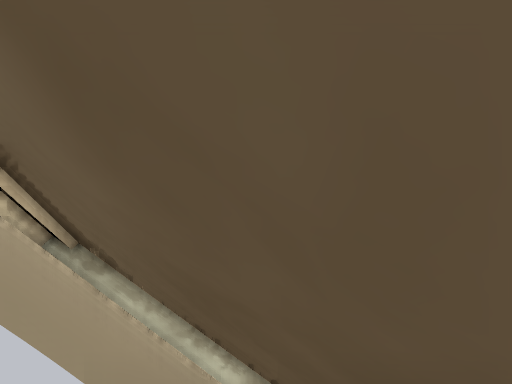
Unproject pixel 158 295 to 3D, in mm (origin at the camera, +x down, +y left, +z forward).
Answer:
(467, 440, 1505)

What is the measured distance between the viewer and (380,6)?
12.0 cm

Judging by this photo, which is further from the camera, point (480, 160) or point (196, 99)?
point (196, 99)

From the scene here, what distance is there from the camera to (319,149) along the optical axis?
19.4 centimetres

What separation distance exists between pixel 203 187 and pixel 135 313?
1621 mm

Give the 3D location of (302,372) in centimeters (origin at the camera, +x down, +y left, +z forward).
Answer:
(44.9, -11.6, 83.0)

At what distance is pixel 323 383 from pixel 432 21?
0.838 metres

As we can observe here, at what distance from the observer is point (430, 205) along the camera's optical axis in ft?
0.583

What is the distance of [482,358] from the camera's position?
0.268 m

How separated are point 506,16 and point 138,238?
730 mm

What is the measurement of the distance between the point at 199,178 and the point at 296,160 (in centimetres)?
13.1

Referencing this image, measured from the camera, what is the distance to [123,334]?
0.210 ft

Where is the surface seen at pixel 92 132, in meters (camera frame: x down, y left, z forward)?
(-0.070, 0.192, 0.391)

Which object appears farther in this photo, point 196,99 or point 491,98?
point 196,99

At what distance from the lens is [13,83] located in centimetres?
42.1

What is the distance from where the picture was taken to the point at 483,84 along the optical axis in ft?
0.394

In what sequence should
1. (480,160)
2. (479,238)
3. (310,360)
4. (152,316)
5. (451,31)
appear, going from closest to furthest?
(451,31) → (480,160) → (479,238) → (310,360) → (152,316)

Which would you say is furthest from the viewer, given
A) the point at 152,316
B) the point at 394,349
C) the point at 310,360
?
the point at 152,316

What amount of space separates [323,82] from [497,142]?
7.6cm

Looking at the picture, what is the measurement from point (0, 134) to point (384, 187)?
2.797 ft

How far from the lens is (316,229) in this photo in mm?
265

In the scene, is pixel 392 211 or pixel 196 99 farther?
pixel 196 99

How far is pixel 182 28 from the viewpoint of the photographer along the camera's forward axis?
184 millimetres
